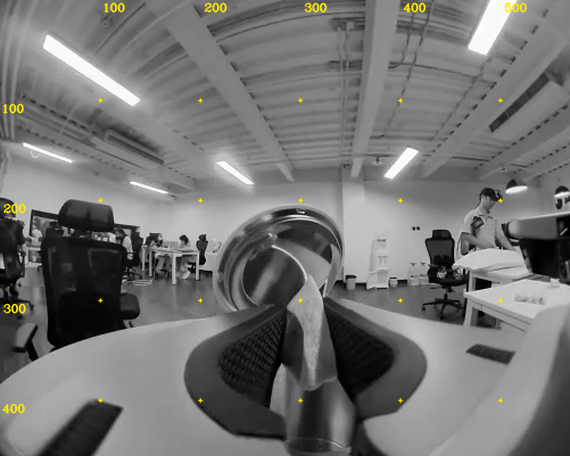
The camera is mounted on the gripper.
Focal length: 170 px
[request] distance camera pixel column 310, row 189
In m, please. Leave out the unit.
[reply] 4.27
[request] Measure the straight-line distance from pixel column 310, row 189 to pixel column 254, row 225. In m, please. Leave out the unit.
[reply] 4.29
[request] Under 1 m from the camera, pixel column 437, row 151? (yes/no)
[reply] No.
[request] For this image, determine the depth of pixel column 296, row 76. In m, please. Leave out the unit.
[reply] 1.61
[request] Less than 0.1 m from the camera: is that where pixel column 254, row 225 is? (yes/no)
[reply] No.
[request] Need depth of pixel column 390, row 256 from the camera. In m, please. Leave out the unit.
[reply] 3.62
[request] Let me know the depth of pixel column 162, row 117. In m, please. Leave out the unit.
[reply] 2.20
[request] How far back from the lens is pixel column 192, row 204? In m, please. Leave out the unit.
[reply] 4.77
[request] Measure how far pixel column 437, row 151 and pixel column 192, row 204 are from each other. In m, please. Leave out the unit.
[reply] 6.35
